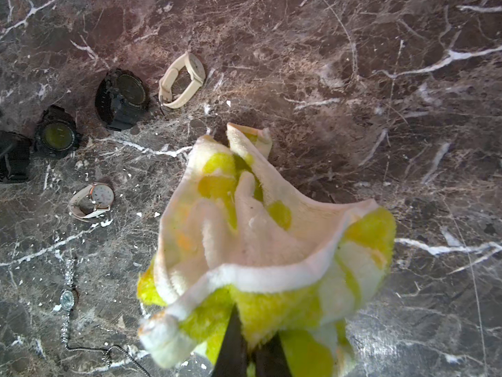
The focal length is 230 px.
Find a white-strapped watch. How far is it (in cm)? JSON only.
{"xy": [189, 61], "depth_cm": 27.8}
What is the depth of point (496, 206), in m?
0.203
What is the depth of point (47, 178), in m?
0.376
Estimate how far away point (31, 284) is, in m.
0.361
